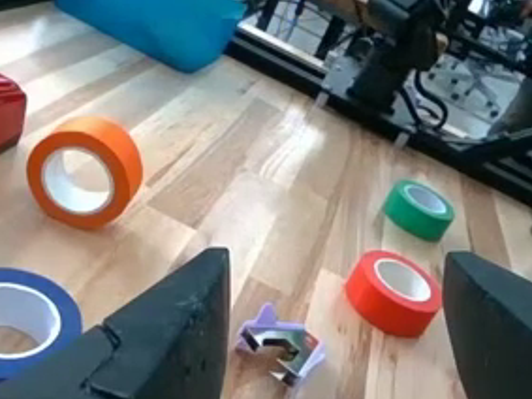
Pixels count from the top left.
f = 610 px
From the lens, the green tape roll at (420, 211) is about 21.4 in away.
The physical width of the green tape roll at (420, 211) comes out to 2.4 in.
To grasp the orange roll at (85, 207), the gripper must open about 2.6 in.
